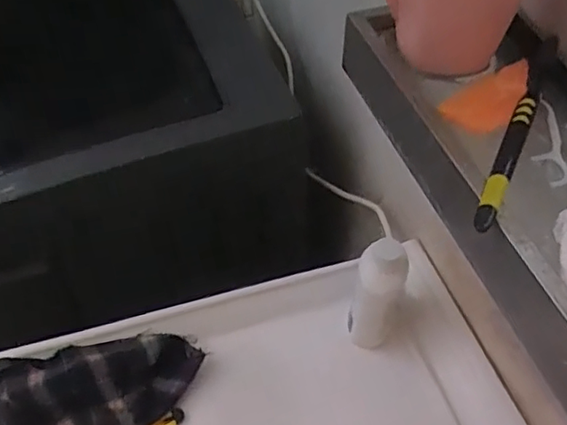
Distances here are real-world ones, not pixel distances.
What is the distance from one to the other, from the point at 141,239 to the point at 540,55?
0.549 metres

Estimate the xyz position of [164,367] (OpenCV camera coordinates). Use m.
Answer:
(-0.116, 0.152, 0.550)

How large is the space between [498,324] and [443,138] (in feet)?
0.892

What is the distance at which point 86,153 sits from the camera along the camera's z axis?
62.4cm

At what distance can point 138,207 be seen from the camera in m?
0.725

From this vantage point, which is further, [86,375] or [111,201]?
[111,201]

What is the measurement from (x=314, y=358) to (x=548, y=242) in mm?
366

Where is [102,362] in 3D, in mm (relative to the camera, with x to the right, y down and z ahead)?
(-173, 144, 541)

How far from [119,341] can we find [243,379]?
13.3cm

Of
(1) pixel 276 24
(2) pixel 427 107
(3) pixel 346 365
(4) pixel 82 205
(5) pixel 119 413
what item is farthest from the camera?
(1) pixel 276 24

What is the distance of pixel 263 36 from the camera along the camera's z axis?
28.15 inches

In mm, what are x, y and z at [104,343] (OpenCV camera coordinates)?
(-184, 134, 583)

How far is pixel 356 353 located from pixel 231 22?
39.3 centimetres

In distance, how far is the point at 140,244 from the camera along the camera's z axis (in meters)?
0.761

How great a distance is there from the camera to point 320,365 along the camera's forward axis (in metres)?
0.596

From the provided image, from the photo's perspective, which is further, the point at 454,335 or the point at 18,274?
the point at 18,274

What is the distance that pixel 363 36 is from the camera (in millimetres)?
422

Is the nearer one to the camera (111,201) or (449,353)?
(449,353)

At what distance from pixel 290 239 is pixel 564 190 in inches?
27.67

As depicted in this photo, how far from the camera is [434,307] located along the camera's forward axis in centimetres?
63.2

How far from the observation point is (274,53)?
780 millimetres

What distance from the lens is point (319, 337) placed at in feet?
2.004

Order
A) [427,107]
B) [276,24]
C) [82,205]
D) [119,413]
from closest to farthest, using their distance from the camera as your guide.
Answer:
[427,107] → [119,413] → [82,205] → [276,24]
